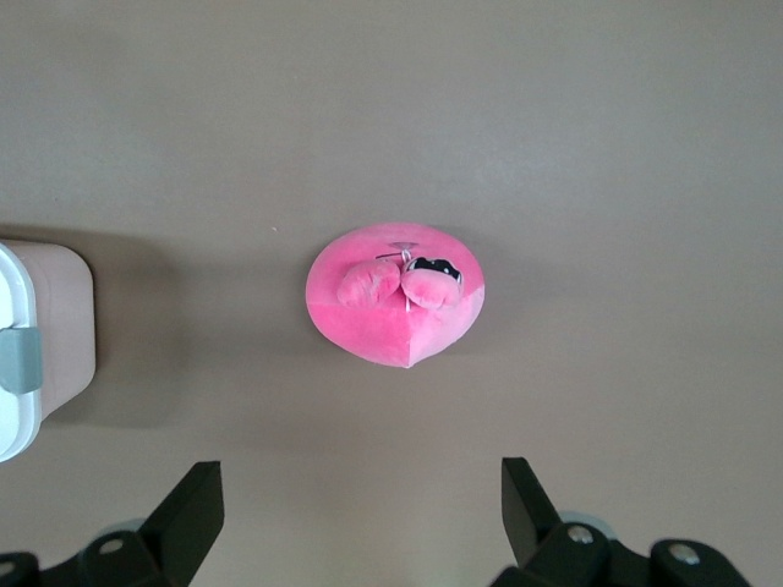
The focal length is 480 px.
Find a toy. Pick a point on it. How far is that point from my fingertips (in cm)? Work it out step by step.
Where the fingertips would meet: at (363, 467), depth ~ 16.4 cm
Toy: at (395, 290), depth ~ 40.1 cm
Forward = object depth - fingertip depth = 40.1 - 16.4 = 23.7 cm
Right of the fingertips ~ 1.2 cm
Down from the fingertips ~ -6.4 cm
Distance = sqrt(forward**2 + right**2 + down**2) = sqrt(23.7**2 + 1.2**2 + (-6.4)**2) = 24.6 cm
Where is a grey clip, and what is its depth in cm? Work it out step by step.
Pixel: (20, 343)
Edges: (21, 328), (21, 394)
Size in pixels = 394 - 328 = 66 px
Physical size ~ 6.2 cm
Depth = focal length * physical size / size in pixels = 480 * 6.2 / 66 = 45.1 cm
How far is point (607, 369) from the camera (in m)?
0.586
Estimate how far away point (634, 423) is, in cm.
59.8
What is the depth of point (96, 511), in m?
0.649
